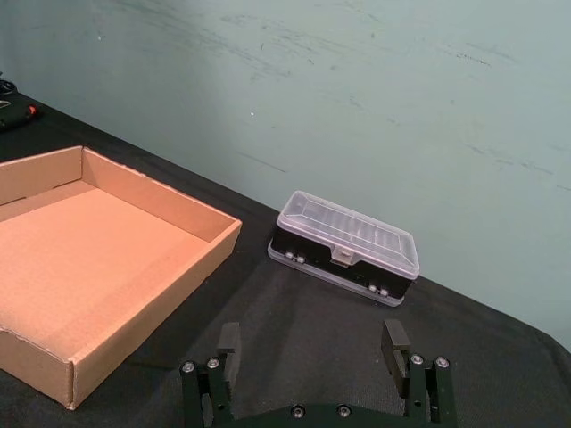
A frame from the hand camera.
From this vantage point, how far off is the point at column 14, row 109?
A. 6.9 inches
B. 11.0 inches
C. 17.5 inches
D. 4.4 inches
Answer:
C
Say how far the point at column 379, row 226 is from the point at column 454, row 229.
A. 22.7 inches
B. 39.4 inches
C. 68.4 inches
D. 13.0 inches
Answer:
D
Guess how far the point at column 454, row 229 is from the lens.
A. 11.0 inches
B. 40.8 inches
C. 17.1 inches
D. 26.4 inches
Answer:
D
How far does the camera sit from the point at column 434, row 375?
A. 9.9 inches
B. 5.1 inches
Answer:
B
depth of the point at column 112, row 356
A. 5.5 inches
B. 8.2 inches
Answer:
B
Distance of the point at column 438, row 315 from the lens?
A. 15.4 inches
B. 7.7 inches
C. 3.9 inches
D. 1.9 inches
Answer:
A
